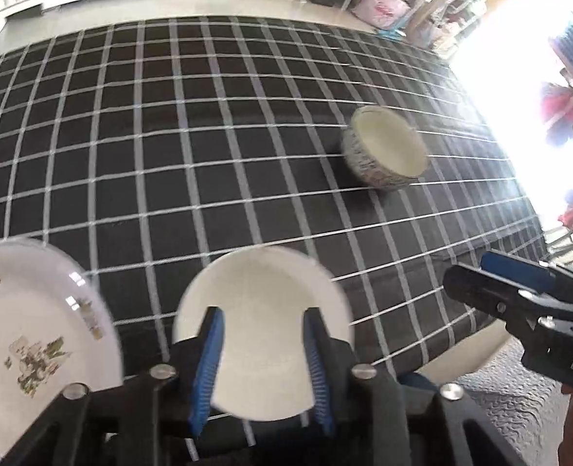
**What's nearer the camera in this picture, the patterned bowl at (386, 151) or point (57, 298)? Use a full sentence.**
Between the patterned bowl at (386, 151) and point (57, 298), the one closer to the camera is point (57, 298).

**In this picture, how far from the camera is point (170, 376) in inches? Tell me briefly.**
In camera coordinates, point (170, 376) has a depth of 2.8 inches.

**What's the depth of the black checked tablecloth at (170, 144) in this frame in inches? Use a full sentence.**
From the lens, the black checked tablecloth at (170, 144) is about 11.6 inches away.

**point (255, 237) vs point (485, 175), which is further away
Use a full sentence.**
Between point (255, 237) and point (485, 175), the greater distance from the camera belongs to point (485, 175).

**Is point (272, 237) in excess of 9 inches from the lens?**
yes

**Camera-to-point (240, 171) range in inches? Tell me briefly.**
Along the camera's viewing axis, point (240, 171) is 12.2 inches out.

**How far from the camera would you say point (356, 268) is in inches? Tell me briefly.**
Looking through the camera, point (356, 268) is about 12.3 inches away.

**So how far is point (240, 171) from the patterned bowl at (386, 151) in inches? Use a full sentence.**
The actual distance between point (240, 171) and the patterned bowl at (386, 151) is close to 6.8 inches.

